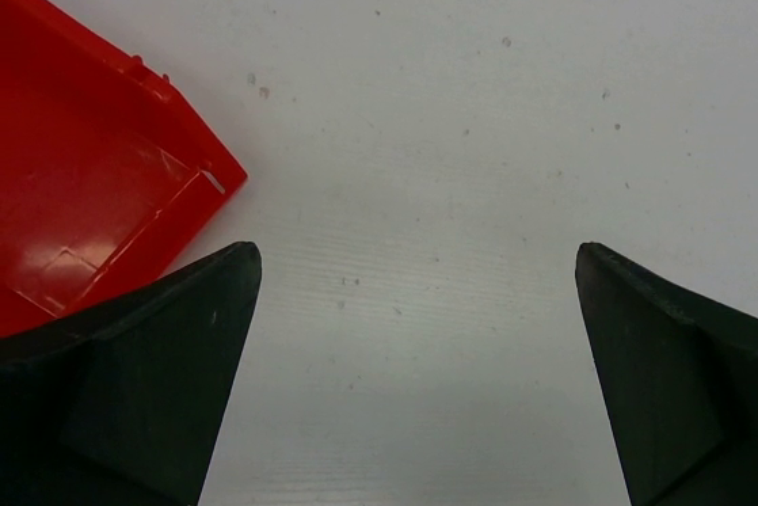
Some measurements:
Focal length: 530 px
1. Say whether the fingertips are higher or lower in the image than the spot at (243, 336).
higher
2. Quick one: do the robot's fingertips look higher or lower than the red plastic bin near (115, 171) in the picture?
lower
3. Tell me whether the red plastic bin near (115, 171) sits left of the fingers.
yes
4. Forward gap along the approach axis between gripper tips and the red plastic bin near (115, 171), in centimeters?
12 cm
